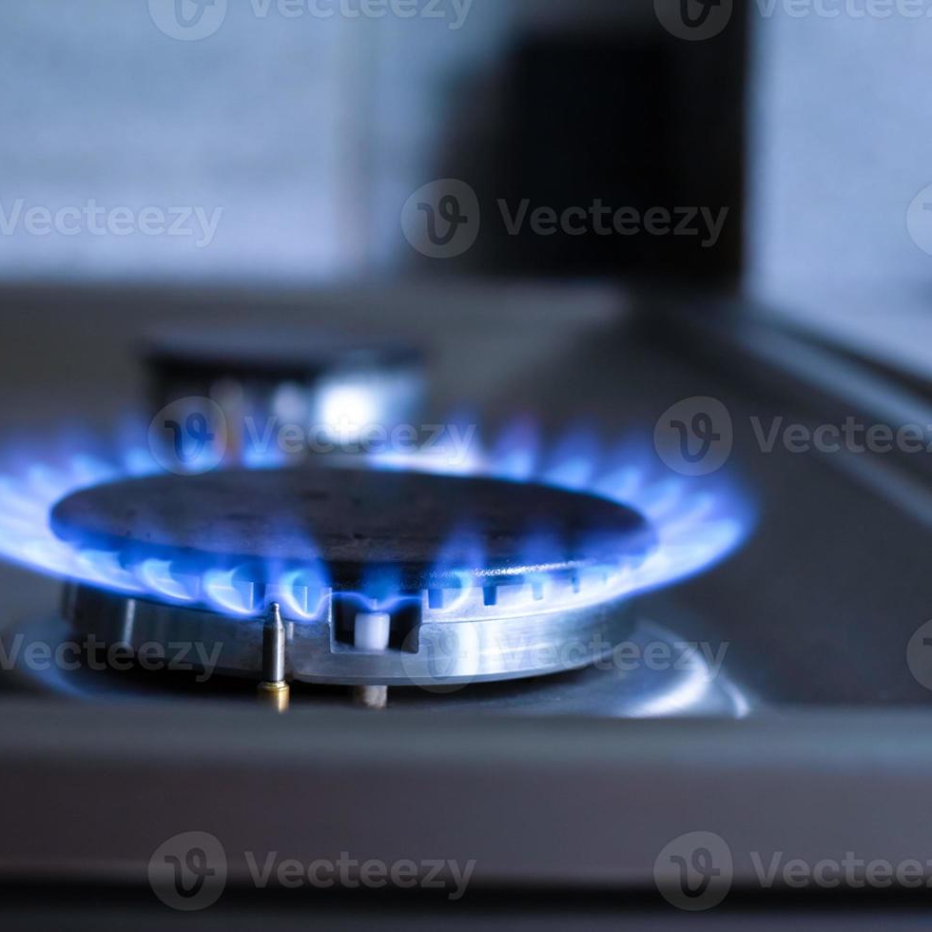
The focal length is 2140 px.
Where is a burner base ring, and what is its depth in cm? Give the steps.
Position in the image: (348, 651)
Edge pixels: (73, 630), (613, 648)
Span in pixels = √((613 − 73)² + (648 − 630)²) = 540 px
Real span ≈ 6.3 cm
Depth = focal length × real span / span in pixels = 2140 × 6.3 / 540 = 25.0 cm
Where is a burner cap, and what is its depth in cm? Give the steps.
Position in the image: (358, 526)
Edge pixels: (51, 516), (654, 534)
Span in pixels = √((654 − 51)² + (534 − 516)²) = 603 px
Real span ≈ 7.7 cm
Depth = focal length × real span / span in pixels = 2140 × 7.7 / 603 = 27.3 cm
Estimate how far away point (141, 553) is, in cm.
25.4
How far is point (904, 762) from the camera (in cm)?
21.5
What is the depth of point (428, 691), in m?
0.256
